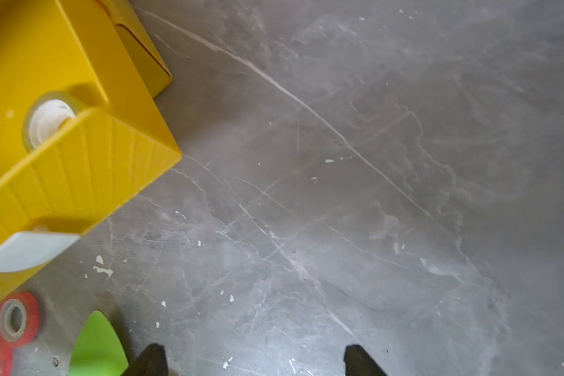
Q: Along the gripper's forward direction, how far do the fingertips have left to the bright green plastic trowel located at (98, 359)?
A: 9.7 centimetres.
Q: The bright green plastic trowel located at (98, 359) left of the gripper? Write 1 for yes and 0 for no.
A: 1
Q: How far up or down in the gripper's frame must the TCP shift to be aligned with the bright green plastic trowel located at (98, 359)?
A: Down by 13.8 centimetres.
